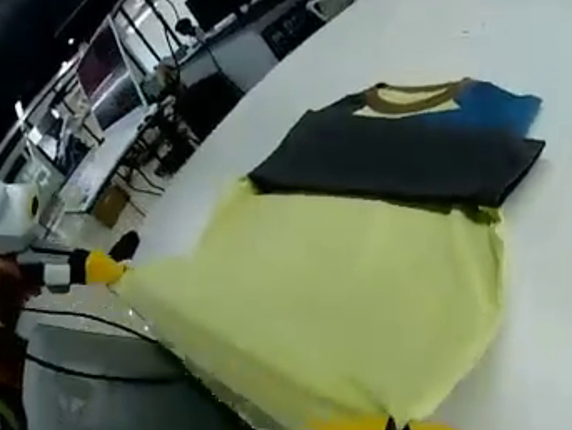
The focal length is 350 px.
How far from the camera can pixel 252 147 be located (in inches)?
21.84

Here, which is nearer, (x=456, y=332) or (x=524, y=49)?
(x=456, y=332)

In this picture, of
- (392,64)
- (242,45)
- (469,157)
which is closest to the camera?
(469,157)

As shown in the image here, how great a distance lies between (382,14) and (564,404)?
2.764ft

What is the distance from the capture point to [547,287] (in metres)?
0.172

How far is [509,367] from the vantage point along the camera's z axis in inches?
6.24

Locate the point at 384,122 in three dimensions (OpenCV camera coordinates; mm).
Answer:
(103, -103, 368)

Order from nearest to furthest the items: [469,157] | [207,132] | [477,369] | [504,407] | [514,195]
[504,407] < [477,369] < [514,195] < [469,157] < [207,132]

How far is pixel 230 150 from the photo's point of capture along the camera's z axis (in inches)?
23.66

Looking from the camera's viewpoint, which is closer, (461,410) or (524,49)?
(461,410)

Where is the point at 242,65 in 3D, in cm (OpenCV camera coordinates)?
(-35.9, -103.6, 232.3)

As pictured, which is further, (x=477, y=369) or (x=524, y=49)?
(x=524, y=49)

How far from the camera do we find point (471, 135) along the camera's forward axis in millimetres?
277

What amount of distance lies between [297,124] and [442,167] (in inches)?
10.05

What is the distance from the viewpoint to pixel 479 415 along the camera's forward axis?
152 millimetres

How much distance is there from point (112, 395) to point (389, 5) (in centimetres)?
93.2

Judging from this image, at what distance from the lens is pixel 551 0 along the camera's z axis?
417 mm

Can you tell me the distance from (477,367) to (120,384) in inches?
12.35

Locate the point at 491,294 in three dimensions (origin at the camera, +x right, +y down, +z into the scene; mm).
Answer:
(122, 47, 182)

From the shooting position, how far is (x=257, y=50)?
2155mm

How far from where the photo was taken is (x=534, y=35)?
361mm

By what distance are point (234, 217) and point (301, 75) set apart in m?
0.387

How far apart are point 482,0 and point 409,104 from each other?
1.344ft
